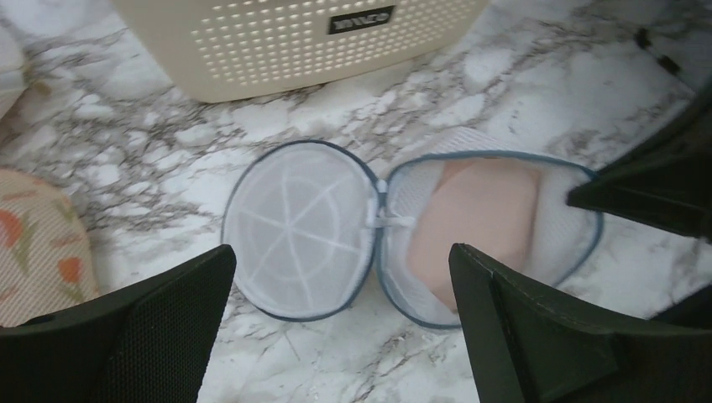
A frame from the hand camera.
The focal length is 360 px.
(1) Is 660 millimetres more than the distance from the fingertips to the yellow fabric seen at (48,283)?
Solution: yes
